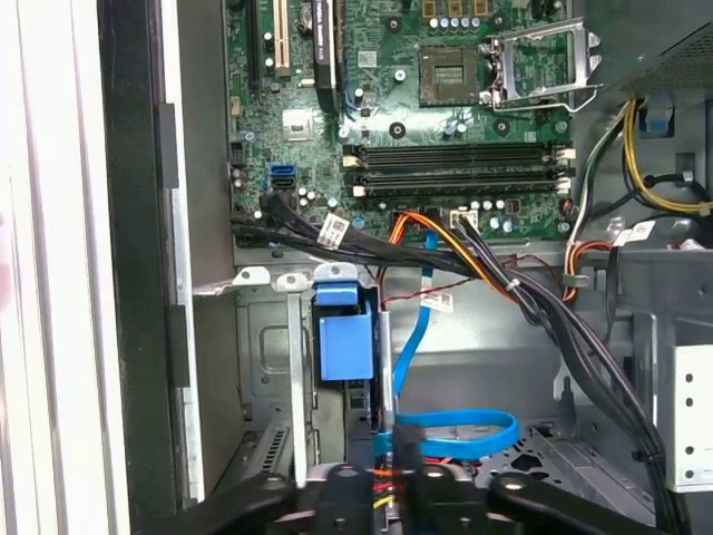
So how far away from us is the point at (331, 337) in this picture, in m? That's 0.182 m.
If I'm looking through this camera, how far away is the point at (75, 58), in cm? Somewhere near 33.2 cm.
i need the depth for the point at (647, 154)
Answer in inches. The camera is 13.0 in from the point at (647, 154).
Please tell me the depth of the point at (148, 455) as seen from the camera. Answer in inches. Its depth is about 6.5 in.
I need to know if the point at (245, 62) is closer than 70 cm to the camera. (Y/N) Y.
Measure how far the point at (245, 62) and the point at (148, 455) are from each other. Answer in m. Just about 0.266 m.
